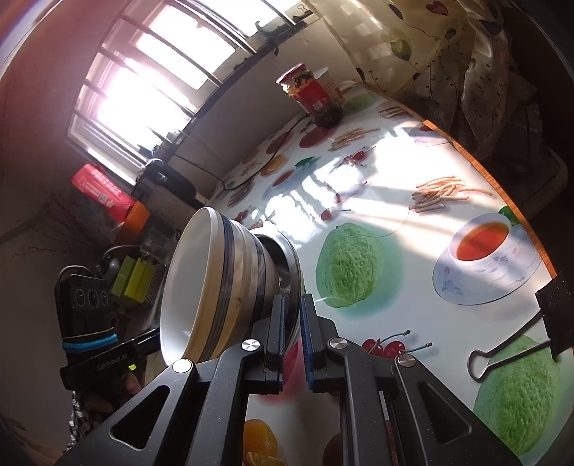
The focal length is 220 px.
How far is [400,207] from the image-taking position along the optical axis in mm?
190

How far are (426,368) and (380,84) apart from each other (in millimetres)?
563

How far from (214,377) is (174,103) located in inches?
30.24

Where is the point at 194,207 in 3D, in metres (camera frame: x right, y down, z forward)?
(-0.276, -0.106, 0.619)

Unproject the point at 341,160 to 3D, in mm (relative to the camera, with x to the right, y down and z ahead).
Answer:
(80, -120, 298)

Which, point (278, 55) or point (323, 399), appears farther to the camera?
point (278, 55)

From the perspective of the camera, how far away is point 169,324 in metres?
0.151

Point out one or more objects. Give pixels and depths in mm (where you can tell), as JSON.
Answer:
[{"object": "binder clip", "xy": [520, 341]}, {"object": "bowls", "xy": [215, 283], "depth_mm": 96}, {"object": "metal plate", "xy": [292, 258], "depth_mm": 140}]

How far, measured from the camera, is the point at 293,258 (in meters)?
0.140

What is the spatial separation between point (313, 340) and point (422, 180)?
191 millimetres

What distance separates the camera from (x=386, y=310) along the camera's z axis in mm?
154

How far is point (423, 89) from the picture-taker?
31.6 centimetres

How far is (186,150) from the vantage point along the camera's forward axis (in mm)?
660

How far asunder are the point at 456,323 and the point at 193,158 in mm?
808

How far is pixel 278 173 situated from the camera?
41.9 centimetres

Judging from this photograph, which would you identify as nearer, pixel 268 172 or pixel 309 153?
pixel 309 153

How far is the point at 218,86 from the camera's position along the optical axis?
518 mm
